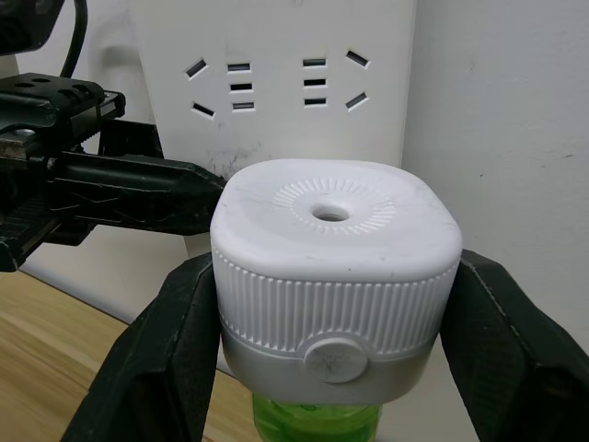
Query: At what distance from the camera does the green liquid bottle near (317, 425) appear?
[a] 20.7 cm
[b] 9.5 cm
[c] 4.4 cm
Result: b
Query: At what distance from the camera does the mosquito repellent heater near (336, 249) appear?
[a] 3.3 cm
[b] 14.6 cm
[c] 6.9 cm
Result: c
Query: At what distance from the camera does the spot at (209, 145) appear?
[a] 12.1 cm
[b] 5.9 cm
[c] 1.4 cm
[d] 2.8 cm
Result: a
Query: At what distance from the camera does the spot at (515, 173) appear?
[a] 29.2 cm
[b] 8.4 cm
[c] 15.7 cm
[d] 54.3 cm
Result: c
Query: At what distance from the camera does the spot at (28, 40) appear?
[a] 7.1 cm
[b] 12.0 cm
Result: b
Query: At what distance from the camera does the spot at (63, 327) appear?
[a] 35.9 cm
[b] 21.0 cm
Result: a
